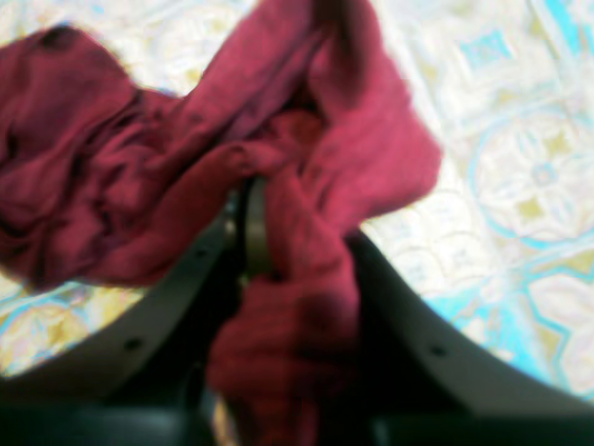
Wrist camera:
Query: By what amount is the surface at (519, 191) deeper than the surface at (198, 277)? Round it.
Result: It's 14cm farther away.
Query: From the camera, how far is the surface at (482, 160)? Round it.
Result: It's roughly 22cm from the lens.
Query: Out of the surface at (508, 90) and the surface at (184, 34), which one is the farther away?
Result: Farther: the surface at (184, 34)
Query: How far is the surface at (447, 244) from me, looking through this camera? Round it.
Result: Roughly 21cm.
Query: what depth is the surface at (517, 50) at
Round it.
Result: I'd say 22cm.
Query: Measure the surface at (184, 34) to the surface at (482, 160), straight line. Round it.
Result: Estimated: 23cm.
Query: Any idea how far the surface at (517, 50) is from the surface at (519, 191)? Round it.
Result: About 9cm.
